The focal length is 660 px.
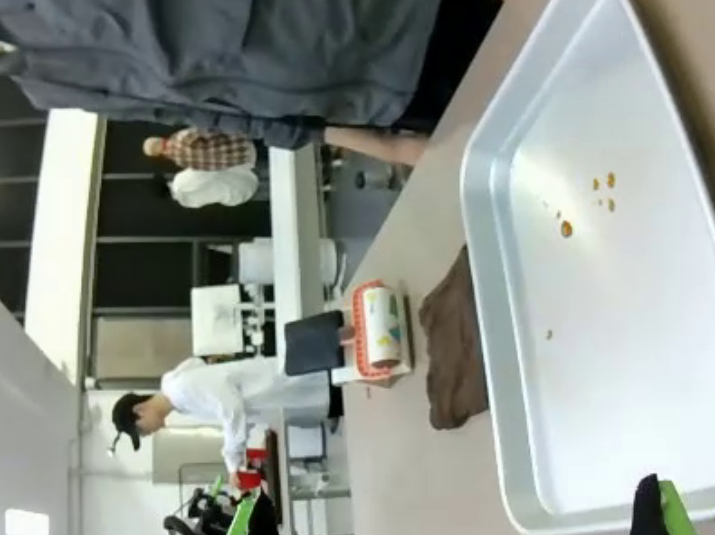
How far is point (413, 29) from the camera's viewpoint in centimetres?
71.7

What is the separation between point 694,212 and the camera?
340mm

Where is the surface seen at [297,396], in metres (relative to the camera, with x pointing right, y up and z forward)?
(-0.234, -0.510, 2.567)

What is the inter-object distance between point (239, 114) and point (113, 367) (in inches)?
231.92

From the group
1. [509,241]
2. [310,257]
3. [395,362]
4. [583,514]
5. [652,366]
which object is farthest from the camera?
[310,257]

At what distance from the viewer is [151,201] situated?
22.188ft

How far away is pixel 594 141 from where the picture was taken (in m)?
0.442

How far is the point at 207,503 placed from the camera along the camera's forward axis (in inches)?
46.28

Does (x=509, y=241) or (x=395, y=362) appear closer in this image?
(x=509, y=241)

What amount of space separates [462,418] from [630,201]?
33.9cm

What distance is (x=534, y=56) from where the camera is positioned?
490mm

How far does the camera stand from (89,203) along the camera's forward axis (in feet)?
20.615

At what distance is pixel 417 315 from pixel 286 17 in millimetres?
400

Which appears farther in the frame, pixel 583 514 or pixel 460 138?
pixel 460 138

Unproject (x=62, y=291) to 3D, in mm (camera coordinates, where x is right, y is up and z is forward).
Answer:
(-2808, -205, 5877)

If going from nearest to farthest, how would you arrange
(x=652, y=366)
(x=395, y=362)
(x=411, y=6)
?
(x=652, y=366), (x=411, y=6), (x=395, y=362)

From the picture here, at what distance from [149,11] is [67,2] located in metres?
0.095

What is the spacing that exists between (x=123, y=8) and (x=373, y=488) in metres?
0.809

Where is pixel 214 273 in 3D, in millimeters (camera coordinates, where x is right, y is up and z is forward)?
(-1479, -56, 6740)

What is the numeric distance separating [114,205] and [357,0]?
6.490 metres

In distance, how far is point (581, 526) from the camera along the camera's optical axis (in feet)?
1.307

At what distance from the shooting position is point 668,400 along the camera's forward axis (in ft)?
1.174

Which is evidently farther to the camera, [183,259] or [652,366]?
[183,259]
